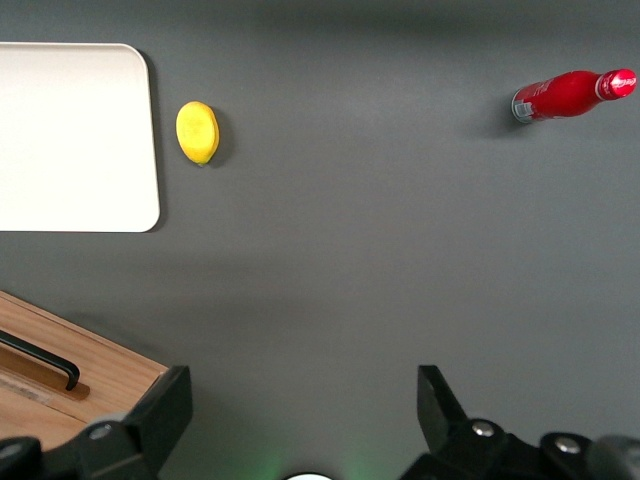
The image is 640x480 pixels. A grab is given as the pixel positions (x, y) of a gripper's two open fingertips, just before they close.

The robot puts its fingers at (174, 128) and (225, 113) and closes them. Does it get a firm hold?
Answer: Yes

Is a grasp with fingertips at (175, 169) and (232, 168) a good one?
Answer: No

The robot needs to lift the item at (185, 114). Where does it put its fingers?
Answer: [[173, 133], [231, 134]]

